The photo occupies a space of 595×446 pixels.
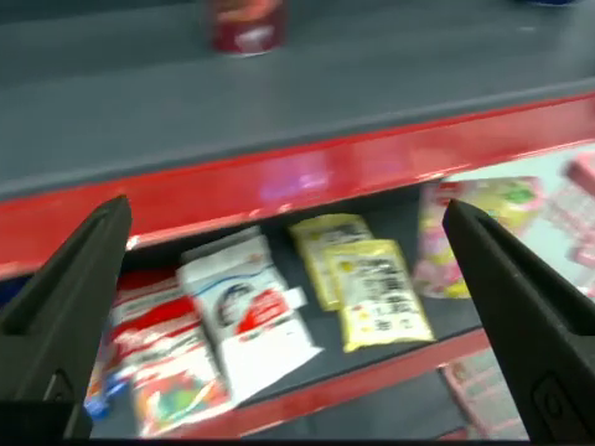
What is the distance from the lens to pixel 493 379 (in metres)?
1.06

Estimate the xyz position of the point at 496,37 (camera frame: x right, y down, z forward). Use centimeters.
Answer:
(17.8, -16.7, 38.6)

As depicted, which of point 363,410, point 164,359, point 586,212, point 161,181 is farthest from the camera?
point 363,410

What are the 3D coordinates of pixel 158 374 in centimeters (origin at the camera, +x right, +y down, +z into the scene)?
(-18.8, 20.5, 52.4)

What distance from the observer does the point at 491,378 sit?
106.9 centimetres

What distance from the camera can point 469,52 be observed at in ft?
1.17

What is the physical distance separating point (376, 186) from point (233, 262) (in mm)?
399

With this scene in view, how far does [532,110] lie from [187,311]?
1.549 ft

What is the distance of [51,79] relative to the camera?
0.31 meters

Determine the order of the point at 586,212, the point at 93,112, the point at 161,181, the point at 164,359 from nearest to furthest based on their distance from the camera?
1. the point at 161,181
2. the point at 93,112
3. the point at 164,359
4. the point at 586,212

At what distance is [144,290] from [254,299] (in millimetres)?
181

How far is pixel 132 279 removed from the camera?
0.65 m

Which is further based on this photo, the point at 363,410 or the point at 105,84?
the point at 363,410

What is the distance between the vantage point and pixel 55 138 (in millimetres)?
248

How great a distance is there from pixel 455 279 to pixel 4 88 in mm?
621

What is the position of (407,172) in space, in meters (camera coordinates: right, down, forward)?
(0.072, -0.033, 0.281)

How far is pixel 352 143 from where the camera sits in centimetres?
26.2

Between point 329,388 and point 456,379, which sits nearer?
point 329,388

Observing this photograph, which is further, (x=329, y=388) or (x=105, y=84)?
(x=329, y=388)

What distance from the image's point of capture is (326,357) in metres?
0.59

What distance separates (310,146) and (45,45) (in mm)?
290

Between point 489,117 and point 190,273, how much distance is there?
45.4cm

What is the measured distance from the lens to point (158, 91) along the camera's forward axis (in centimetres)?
29.8
